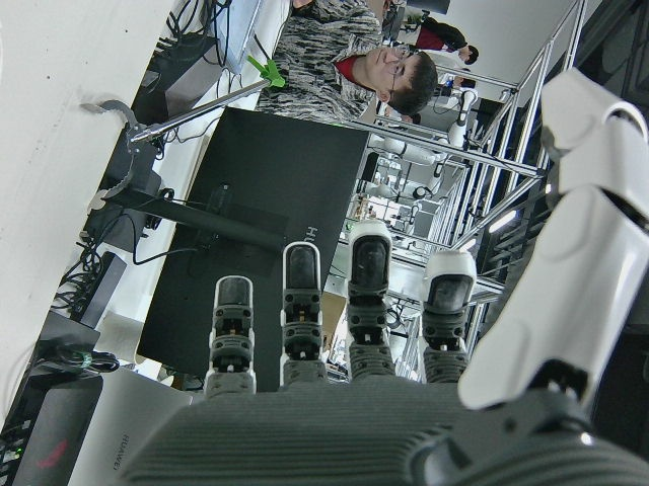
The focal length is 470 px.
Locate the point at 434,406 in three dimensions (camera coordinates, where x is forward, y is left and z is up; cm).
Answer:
(11.7, -2.7, -4.0)

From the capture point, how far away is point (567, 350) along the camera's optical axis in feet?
0.33

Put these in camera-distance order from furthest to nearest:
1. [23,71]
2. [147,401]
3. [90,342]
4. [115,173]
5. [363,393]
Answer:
[147,401] > [90,342] > [115,173] > [23,71] > [363,393]

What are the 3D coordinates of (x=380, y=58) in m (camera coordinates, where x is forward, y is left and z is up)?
(1.574, -0.183, 0.632)

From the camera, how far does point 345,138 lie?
886 millimetres

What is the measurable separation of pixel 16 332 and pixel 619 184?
2.329 feet

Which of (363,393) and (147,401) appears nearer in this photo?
(363,393)

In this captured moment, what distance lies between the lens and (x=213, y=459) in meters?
0.10

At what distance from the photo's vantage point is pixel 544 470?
0.09 meters

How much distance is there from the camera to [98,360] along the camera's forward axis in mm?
832

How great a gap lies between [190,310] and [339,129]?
0.45m

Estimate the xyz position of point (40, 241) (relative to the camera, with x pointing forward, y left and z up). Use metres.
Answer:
(0.612, 0.373, 0.007)

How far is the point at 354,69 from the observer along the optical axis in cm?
162.5

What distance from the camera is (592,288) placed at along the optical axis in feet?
0.33

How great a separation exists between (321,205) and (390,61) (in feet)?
2.96

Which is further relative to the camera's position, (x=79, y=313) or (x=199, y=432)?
(x=79, y=313)

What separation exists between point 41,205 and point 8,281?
10.3cm

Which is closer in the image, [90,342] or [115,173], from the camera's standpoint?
[115,173]

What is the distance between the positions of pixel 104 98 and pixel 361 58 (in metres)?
1.15

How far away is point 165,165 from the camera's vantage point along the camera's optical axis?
3.320ft

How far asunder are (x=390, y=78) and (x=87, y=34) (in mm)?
1146

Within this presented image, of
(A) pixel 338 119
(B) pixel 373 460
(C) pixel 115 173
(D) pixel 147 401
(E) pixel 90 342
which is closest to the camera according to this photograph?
(B) pixel 373 460

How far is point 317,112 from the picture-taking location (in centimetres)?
168.3
